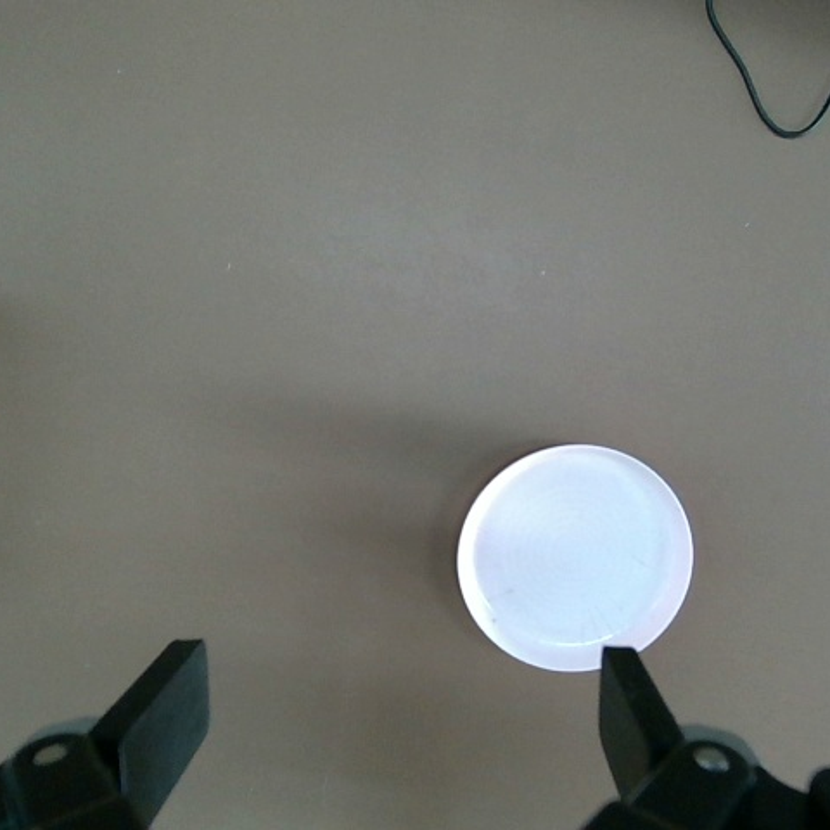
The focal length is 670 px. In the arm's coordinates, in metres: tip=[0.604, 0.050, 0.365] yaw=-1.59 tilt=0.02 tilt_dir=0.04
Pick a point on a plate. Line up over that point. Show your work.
Plate: at (574, 549)
Where the gripper would land: (436, 448)
Gap right in the picture ≈ 0.110 m
Gap up in the picture ≈ -0.082 m
Picture right, in the arm's axes = (cos(yaw), sin(yaw)) = (cos(-1.59), sin(-1.59)) = (-0.019, -1.000)
Picture up, in the arm's axes = (-sin(yaw), cos(yaw)) = (1.000, -0.019)
Move = gap right * picture right + gap up * picture up = 0.110 * (-0.019, -1.000) + (-0.082) * (1.000, -0.019) = (-0.084, -0.108) m
New position = tip + move = (0.604, 0.050) + (-0.084, -0.108) = (0.520, -0.058) m
Distance to move = sqrt((-0.084)^2 + (-0.108)^2) = 0.137 m
Lined up already (within 0.02 m)? 0.137 >= 0.02, so no
